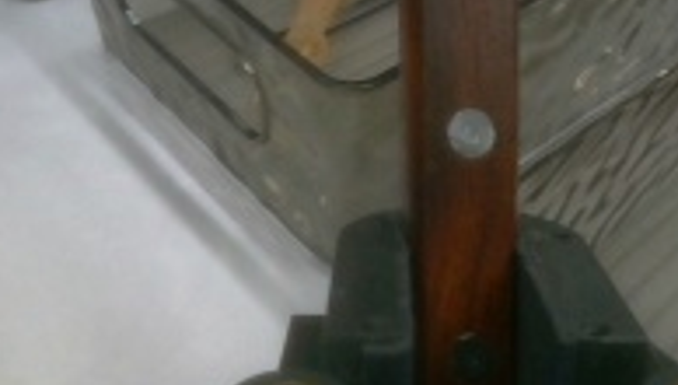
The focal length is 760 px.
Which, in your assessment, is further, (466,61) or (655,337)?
(655,337)

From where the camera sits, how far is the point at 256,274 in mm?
237

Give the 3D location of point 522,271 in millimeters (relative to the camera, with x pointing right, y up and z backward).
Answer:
(21, -9, -84)

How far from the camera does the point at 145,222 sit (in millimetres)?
250

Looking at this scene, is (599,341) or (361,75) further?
(361,75)

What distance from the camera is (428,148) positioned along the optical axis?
8.4cm

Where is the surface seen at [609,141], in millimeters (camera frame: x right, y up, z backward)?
(69, 13, -189)

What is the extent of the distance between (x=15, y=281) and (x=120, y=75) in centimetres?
9.7

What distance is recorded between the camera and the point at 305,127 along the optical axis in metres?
0.201

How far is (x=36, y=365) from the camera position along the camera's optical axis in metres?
0.214

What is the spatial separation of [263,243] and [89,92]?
9.7 cm

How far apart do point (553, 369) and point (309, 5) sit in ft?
0.812

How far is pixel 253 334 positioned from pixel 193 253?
3.6 cm

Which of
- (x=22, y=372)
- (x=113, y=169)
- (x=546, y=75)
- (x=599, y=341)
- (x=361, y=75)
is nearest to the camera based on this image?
(x=599, y=341)

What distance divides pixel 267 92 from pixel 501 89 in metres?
0.131

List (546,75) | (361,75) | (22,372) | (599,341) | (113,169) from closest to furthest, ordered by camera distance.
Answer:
(599,341)
(22,372)
(546,75)
(113,169)
(361,75)

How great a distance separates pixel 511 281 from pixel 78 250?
0.610 feet

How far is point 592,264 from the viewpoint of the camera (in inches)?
3.32

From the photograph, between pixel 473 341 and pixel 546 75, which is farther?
pixel 546 75

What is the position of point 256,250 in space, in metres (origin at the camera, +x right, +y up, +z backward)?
(-0.026, -0.018, -0.243)

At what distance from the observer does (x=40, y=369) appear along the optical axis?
0.701ft

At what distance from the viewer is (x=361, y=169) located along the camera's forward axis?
0.666 ft

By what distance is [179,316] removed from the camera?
0.226 m
